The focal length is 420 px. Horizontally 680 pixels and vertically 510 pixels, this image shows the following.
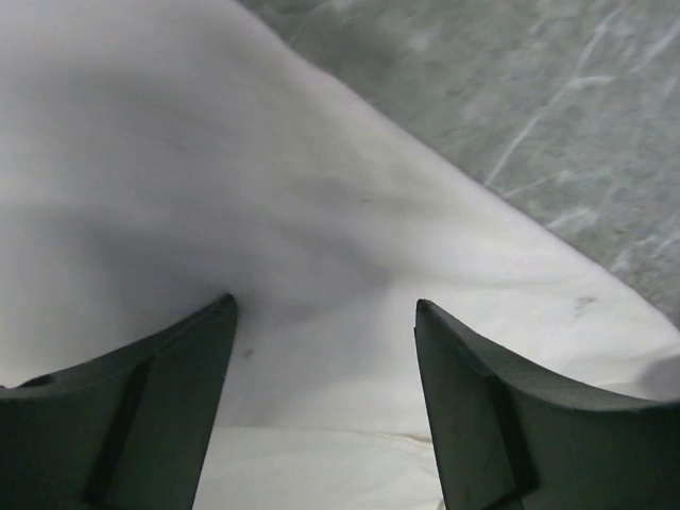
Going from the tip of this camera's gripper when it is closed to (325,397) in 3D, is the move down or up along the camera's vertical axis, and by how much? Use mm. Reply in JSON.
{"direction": "down", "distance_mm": 49}

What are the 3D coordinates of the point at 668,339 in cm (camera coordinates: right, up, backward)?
(26.6, -6.6, -33.1)

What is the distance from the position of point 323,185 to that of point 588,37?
5.12 inches

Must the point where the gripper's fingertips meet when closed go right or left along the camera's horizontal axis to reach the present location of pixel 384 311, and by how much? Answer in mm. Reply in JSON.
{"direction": "right", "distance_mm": 27}

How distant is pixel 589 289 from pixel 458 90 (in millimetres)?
174

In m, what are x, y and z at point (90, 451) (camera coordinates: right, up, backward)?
(-0.040, -0.031, -0.066)

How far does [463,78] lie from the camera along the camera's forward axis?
0.15 m

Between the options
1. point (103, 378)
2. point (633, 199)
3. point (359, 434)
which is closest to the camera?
point (103, 378)

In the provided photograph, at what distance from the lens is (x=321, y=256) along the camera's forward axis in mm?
162

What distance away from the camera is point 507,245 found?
0.684 feet

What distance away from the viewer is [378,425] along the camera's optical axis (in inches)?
8.86

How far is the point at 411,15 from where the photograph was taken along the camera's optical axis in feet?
0.44

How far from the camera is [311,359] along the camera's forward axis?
18.2 centimetres

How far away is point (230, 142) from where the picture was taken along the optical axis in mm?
126

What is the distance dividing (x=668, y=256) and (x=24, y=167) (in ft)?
1.22

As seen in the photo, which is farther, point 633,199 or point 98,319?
point 633,199

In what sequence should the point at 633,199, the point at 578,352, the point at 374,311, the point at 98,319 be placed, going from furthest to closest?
the point at 578,352
the point at 633,199
the point at 374,311
the point at 98,319

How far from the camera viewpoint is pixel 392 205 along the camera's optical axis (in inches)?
6.57

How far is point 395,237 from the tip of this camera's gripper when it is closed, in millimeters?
47

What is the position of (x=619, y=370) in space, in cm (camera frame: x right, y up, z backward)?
(21.8, -8.7, -31.9)

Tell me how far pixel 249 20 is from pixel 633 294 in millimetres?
302

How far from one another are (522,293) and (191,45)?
0.20 meters

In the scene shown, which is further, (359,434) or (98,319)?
(359,434)

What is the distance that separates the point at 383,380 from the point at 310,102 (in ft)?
0.46

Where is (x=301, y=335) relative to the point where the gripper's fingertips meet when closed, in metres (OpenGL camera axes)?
(-0.010, -0.015, -0.024)

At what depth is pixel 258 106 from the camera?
126mm

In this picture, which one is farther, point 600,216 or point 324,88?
point 600,216
